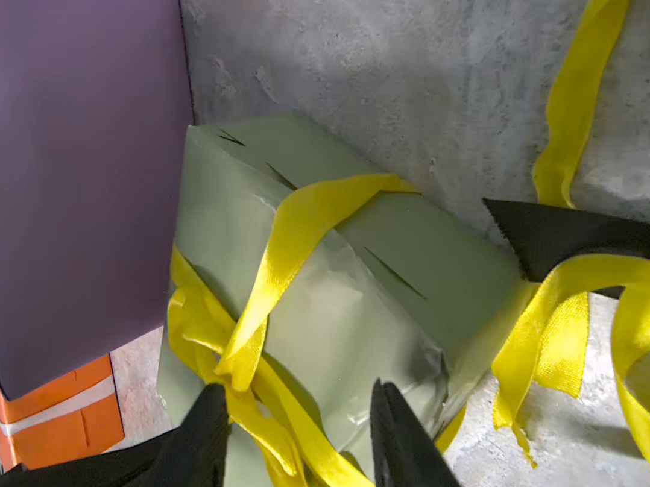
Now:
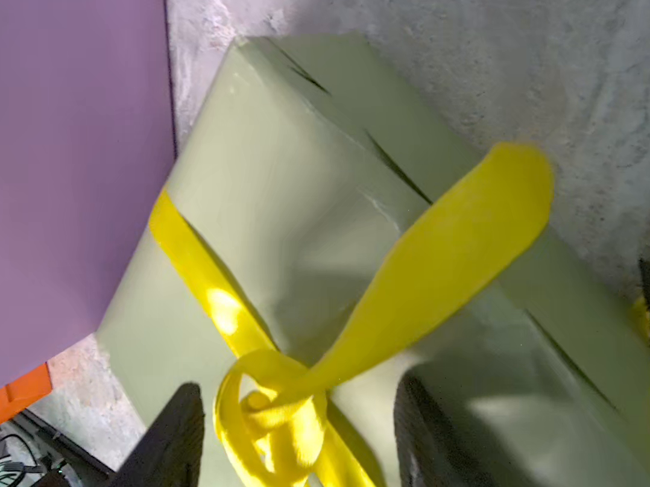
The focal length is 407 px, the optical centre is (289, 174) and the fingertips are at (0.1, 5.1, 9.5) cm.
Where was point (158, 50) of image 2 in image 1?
[185, 111]
